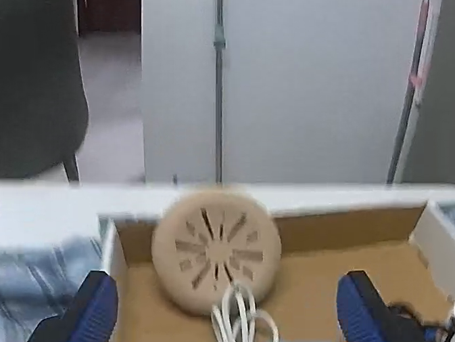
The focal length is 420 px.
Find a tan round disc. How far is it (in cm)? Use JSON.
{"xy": [218, 258], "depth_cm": 25.6}
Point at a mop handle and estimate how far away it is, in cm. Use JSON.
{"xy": [219, 28], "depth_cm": 122.1}
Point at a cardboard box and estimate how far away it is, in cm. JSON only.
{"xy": [365, 238], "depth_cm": 30.8}
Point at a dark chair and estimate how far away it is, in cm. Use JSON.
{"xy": [3, 78], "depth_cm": 83.2}
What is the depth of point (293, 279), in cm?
28.4
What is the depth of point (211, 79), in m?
1.32
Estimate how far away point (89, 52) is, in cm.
343.9
